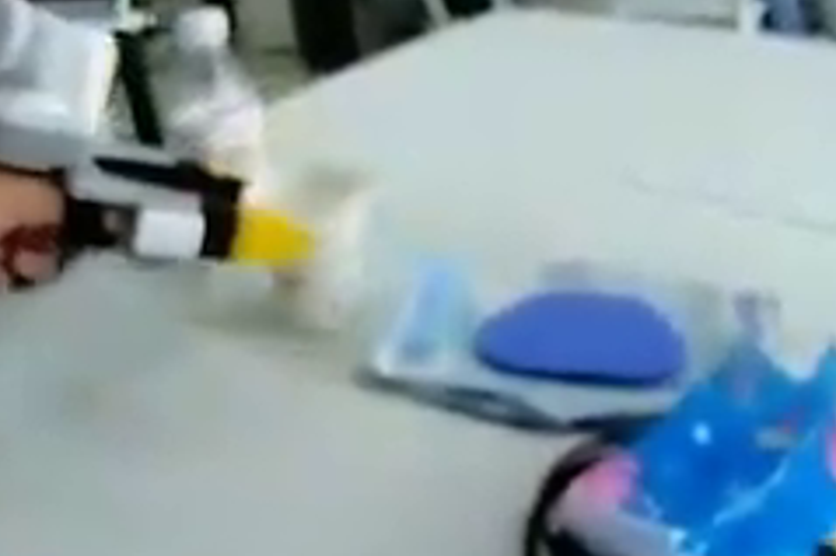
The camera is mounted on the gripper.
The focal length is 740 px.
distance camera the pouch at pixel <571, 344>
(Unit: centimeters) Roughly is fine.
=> The camera is 38 centimeters from the pouch at pixel <571, 344>.
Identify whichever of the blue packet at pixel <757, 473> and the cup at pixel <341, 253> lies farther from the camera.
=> The cup sits farther back.
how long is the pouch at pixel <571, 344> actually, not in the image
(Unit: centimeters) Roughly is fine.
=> close to 11 centimeters
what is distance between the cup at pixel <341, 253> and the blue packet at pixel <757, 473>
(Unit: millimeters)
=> Approximately 260 millimeters.
